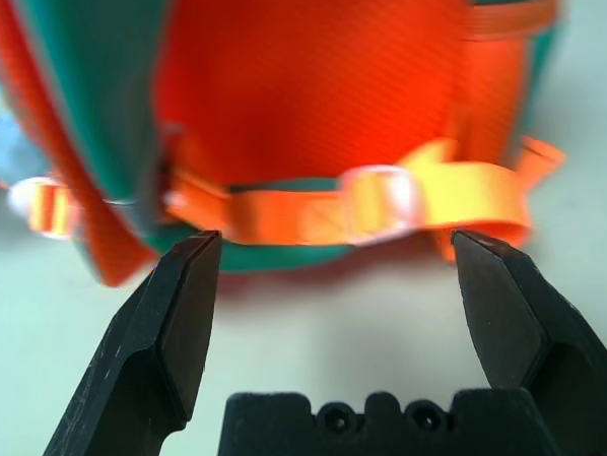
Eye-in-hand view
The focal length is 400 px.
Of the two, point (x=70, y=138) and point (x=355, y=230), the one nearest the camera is point (x=70, y=138).
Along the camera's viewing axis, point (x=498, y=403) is 6.1 centimeters out.
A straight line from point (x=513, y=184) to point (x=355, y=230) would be 7.3 centimeters long.
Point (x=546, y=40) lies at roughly 16.5 centimeters from the camera.
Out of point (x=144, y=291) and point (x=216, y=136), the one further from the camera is point (x=216, y=136).
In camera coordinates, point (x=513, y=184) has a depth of 17.6 centimeters.
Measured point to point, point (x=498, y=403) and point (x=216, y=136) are 16.9 centimeters apart.
